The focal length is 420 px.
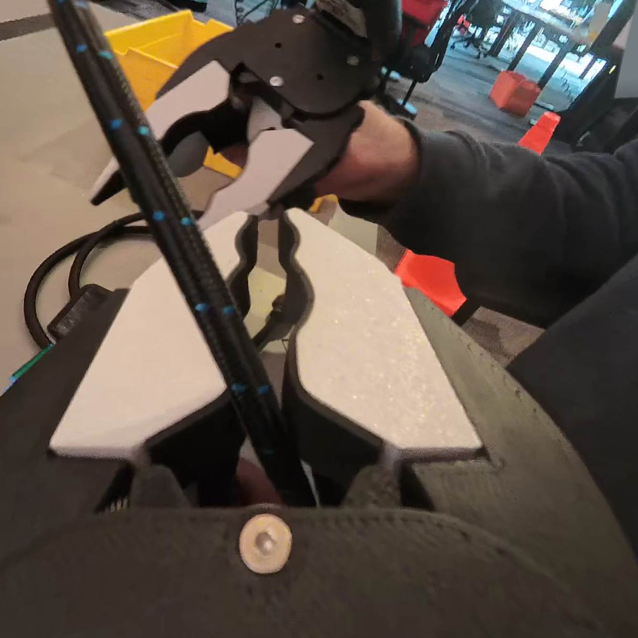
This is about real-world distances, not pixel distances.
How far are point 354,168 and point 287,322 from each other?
13.8 cm

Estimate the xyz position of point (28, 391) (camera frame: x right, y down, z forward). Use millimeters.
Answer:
(-49, 12, 69)

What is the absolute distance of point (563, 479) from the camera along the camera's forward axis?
0.068 metres

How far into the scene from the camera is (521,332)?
5.738ft

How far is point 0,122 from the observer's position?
0.383 meters

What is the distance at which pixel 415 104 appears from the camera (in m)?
3.289

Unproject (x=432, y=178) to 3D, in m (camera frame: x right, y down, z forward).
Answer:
(0.081, -0.104, 0.307)

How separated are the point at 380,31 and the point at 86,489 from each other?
229mm

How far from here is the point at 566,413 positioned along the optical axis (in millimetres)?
259

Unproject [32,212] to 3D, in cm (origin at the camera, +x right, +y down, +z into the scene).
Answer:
(-24.8, -9.2, 32.8)

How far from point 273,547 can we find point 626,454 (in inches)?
8.87

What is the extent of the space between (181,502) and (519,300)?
38.7 centimetres

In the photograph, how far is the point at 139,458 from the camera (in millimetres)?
63

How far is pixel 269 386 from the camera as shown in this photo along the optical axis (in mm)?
79

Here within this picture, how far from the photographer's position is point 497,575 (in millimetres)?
55

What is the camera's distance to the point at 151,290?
3.52 inches

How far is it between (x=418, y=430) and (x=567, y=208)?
34.1 centimetres
